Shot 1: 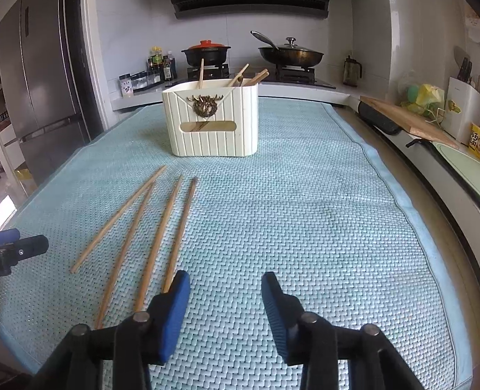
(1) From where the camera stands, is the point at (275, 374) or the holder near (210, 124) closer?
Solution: the point at (275, 374)
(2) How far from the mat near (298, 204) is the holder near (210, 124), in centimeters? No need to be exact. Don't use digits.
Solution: nineteen centimetres
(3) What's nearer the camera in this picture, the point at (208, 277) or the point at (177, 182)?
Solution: the point at (208, 277)
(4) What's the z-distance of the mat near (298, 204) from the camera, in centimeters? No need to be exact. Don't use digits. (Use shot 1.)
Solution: twenty-seven centimetres
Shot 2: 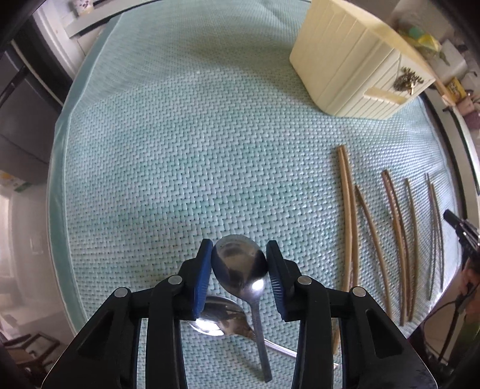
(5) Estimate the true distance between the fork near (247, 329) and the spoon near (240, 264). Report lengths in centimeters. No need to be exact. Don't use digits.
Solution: eight centimetres
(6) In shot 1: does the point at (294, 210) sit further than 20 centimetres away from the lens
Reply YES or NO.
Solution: YES
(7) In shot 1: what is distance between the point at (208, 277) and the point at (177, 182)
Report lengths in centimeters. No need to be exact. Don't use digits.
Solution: sixteen centimetres
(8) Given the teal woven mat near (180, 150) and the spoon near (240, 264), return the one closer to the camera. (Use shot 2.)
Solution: the spoon
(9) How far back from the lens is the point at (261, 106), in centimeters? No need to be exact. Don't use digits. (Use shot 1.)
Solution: sixty-seven centimetres
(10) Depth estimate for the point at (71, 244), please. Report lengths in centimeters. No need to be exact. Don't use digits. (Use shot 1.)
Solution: twenty-two centimetres
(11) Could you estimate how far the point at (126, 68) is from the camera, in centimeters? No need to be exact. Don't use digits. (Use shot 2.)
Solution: twenty-one centimetres
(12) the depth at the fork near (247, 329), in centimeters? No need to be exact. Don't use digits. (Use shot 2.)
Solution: thirteen centimetres
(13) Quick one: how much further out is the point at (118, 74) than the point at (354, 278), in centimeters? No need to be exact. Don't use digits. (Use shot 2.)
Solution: three centimetres
